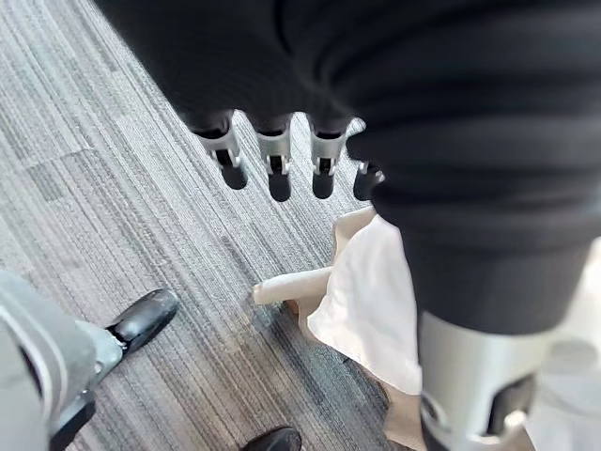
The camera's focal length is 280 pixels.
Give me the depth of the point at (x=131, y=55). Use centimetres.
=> 62.5 centimetres
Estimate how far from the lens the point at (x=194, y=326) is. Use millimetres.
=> 539 millimetres
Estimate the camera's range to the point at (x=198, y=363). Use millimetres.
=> 527 millimetres
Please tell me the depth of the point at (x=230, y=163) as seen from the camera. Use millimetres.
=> 162 millimetres
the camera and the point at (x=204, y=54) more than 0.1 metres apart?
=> no
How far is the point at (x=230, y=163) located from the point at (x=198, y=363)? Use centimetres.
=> 48.3 centimetres
